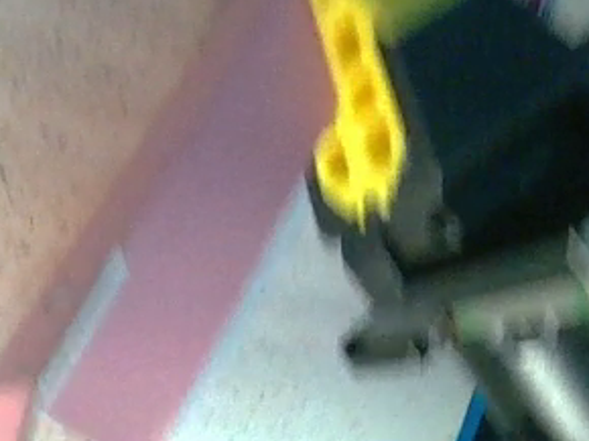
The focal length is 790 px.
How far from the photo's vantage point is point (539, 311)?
158mm

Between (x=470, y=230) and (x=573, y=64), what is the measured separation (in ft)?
0.161

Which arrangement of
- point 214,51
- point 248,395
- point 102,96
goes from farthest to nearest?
point 248,395, point 102,96, point 214,51

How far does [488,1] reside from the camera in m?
0.180

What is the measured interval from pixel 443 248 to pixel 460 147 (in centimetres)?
2.3

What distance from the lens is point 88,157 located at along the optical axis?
357mm

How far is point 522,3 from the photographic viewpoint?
184mm

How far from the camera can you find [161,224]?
161 mm

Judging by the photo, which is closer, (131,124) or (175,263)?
(175,263)

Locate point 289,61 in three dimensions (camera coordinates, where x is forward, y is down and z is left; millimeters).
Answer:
(183, -36, 1)

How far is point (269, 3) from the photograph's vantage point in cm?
18.6

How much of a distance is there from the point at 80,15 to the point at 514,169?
22.5cm

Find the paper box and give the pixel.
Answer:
(212,208)

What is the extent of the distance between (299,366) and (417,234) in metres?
0.374

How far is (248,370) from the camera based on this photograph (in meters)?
0.497

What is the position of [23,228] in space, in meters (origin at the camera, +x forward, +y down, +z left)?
(0.340, 0.004, 0.120)

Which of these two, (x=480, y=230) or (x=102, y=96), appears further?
(x=102, y=96)

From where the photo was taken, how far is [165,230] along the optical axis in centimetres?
16.1
